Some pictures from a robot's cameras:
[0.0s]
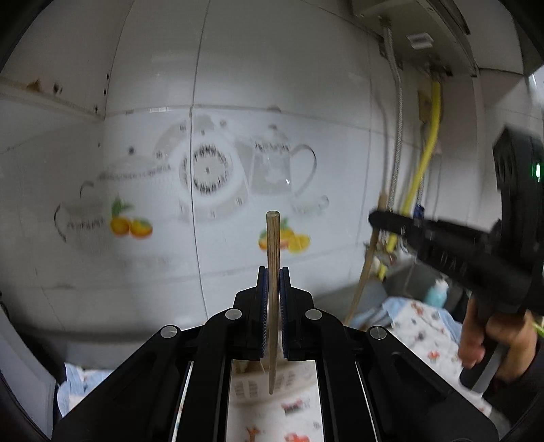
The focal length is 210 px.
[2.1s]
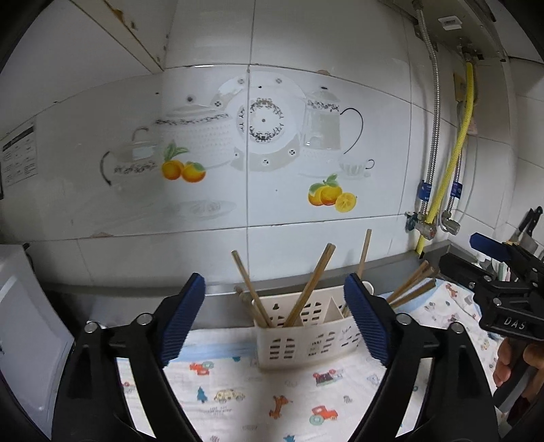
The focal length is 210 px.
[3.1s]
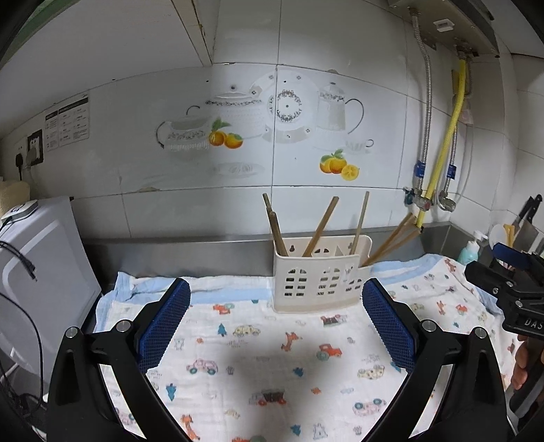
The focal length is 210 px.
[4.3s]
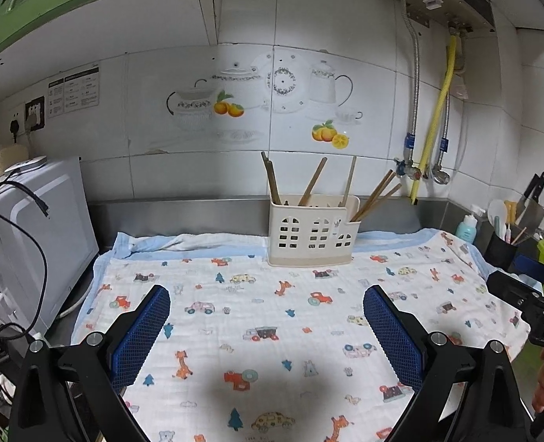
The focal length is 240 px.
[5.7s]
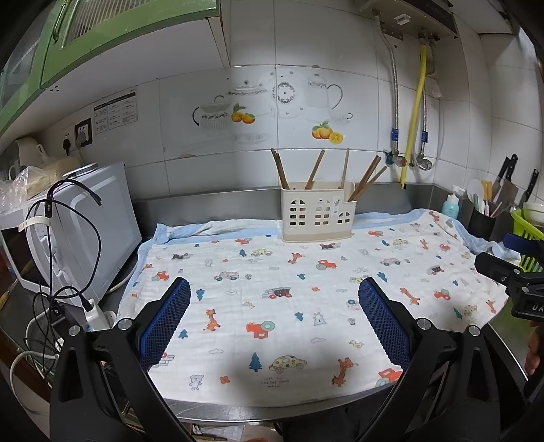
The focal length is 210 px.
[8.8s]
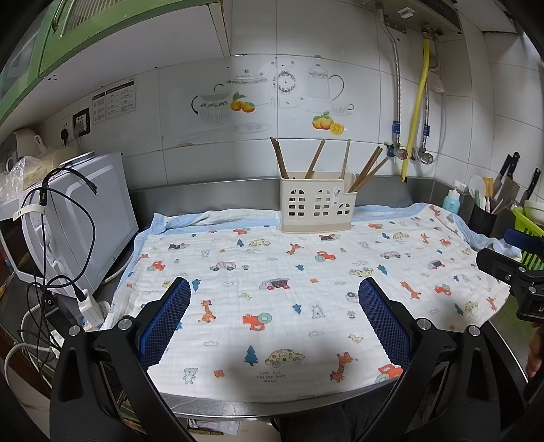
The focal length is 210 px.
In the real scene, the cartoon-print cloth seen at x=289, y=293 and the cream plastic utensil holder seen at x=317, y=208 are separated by 23.0 cm, point to point.
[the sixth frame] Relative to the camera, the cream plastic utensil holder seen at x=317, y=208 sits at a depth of 50.2 cm.
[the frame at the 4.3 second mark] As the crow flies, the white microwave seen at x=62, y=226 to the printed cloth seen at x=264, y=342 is 42.2 cm.
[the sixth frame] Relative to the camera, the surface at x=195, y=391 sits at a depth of 18.2 cm.
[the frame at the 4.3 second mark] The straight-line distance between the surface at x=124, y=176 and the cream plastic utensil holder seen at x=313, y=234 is 45.8 cm.
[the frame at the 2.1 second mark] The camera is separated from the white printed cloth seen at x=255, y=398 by 24.6 cm.
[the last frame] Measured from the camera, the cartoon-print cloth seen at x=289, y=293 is 35.1 cm away.
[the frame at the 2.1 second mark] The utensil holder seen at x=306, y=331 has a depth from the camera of 25.0 cm.
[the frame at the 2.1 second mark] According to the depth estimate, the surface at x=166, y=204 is 28.4 cm from the camera.
